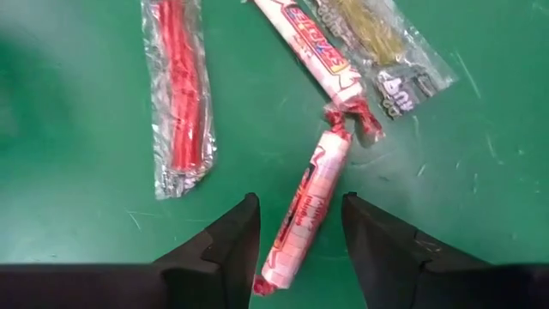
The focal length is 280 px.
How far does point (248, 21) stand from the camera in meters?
0.126

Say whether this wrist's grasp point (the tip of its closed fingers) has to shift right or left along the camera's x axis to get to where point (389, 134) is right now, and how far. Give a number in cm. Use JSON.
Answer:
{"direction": "right", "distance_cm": 3.6}

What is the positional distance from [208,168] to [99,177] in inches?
2.17

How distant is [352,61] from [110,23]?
0.121 metres

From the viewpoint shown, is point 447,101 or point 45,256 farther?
point 45,256

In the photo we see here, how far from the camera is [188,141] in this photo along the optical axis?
12.4 centimetres

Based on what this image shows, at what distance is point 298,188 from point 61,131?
0.398 feet

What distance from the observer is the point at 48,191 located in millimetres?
135

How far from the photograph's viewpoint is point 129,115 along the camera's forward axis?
0.432 ft

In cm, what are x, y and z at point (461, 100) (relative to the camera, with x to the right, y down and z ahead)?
(7.3, -2.2, 10.9)

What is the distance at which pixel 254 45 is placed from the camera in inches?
4.90

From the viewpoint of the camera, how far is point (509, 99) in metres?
0.106

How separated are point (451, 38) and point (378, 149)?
54 millimetres

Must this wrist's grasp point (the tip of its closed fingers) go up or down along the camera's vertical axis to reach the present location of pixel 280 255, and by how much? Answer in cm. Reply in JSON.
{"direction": "down", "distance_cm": 1.8}

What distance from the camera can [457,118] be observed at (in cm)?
10.8

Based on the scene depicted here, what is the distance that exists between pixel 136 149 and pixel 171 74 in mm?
39

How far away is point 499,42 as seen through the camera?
0.355 feet

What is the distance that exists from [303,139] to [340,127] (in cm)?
1.7

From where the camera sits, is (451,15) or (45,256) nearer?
(451,15)

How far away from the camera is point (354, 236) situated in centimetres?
9.1

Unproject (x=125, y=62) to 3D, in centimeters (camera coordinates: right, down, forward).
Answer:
(-7.4, -4.6, 13.4)

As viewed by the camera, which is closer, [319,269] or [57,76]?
[319,269]

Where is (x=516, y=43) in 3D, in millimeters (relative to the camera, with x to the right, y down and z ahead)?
(94, -44, 107)

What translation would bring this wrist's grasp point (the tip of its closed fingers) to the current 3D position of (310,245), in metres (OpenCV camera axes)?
(0.004, 0.017, 0.004)

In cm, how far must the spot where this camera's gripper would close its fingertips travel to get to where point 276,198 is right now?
1.3
